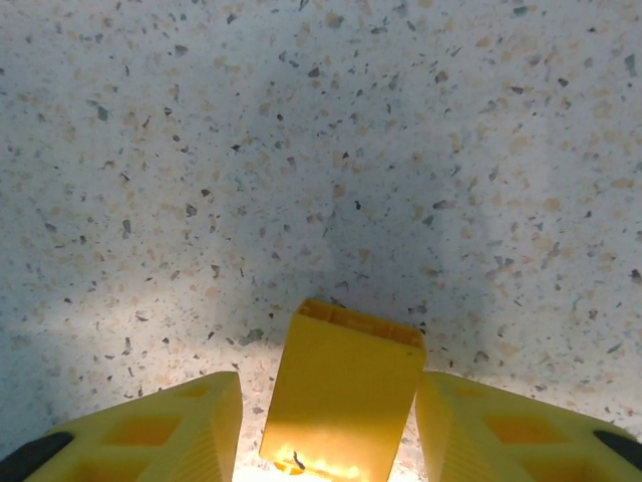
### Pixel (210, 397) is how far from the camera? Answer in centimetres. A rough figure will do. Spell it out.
Eight centimetres

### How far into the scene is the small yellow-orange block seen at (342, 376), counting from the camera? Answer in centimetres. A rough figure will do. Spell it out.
Nine centimetres

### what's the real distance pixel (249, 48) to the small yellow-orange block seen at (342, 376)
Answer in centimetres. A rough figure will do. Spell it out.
Eight centimetres

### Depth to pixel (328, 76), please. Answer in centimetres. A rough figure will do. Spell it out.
Ten centimetres

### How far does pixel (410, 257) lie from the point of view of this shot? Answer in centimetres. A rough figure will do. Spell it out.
Ten centimetres

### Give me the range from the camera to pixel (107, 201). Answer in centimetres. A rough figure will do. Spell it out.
Eleven centimetres

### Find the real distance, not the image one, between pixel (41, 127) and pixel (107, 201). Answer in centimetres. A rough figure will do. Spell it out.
Three centimetres

